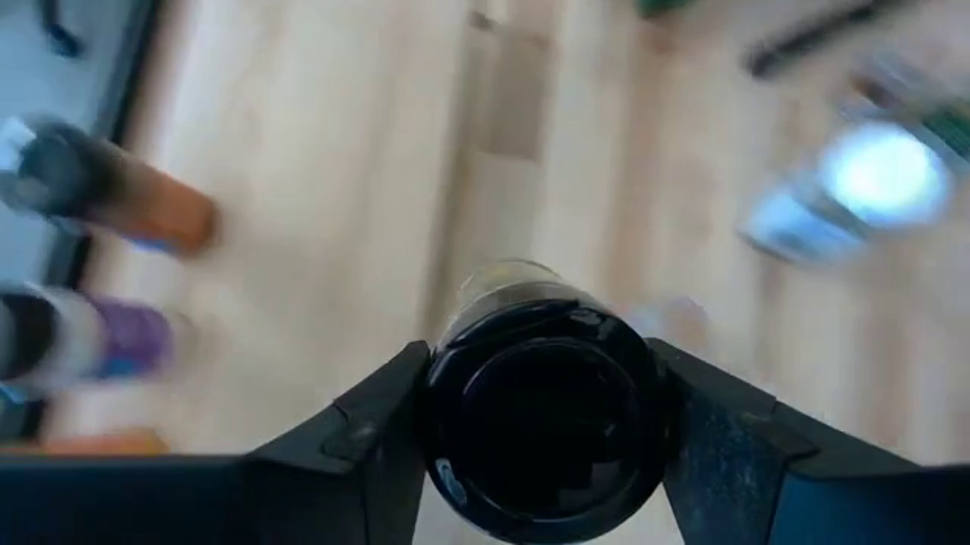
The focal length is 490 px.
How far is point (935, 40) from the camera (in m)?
0.361
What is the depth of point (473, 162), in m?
0.360
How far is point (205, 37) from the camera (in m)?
0.338
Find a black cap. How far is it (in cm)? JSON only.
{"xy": [28, 312], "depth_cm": 20.3}
